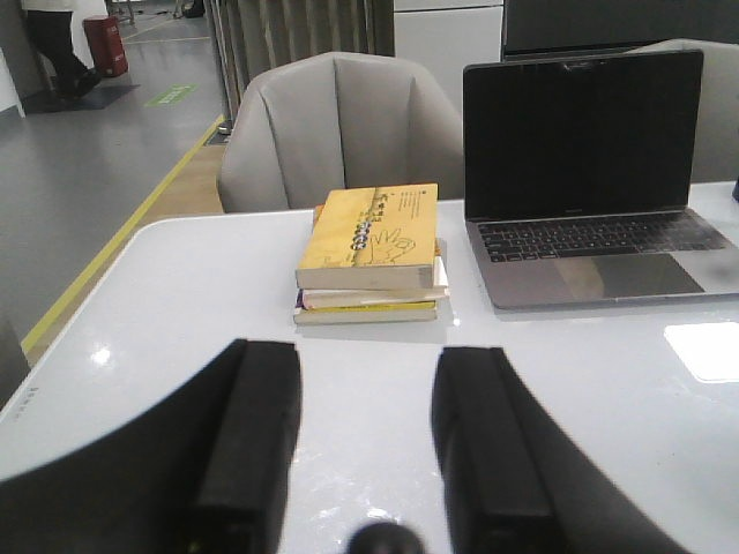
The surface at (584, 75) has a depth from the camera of 0.717 metres.
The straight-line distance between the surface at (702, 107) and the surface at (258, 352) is 1.131 metres.
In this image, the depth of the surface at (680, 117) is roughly 0.733 metres.
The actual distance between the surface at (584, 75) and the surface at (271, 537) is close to 0.745 metres.
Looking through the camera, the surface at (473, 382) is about 0.099 metres away.
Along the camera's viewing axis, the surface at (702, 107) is 1.019 metres out.
